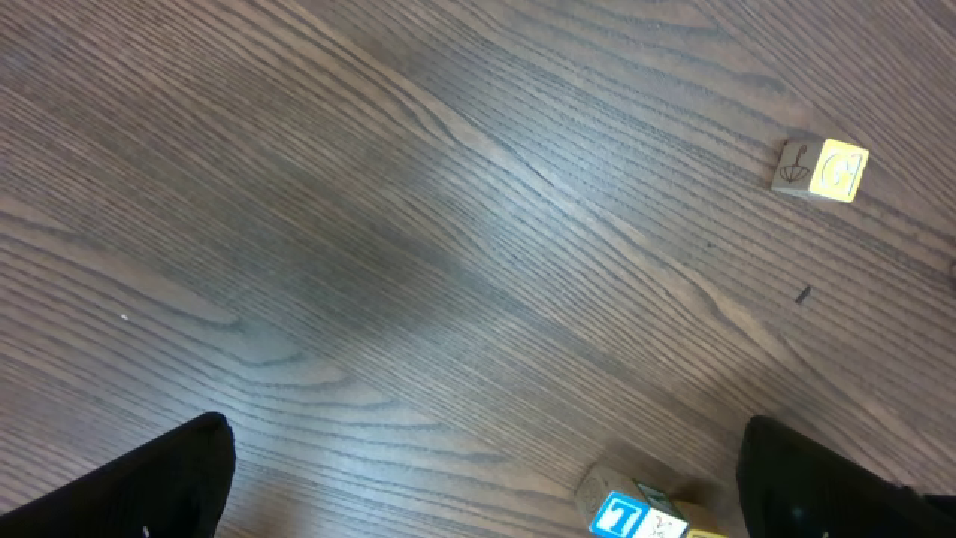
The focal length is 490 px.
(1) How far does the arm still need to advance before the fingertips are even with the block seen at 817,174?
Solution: 19 centimetres or so.
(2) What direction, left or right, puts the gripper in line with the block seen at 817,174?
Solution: Easy: right.
